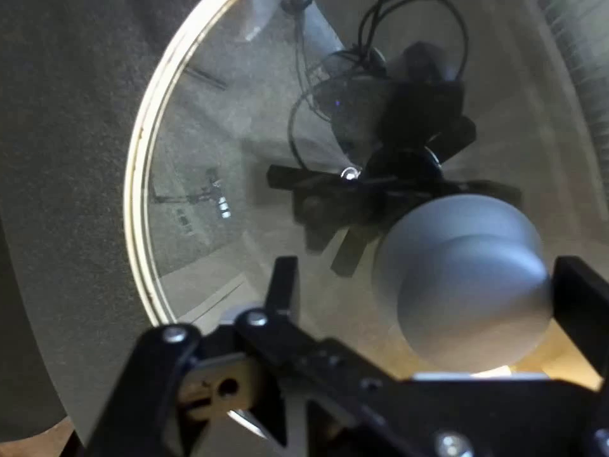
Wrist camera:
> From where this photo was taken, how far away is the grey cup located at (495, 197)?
The camera can't see the grey cup from here.
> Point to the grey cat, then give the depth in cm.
I can't see the grey cat here.
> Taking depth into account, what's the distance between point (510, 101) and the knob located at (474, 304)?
9.0 cm
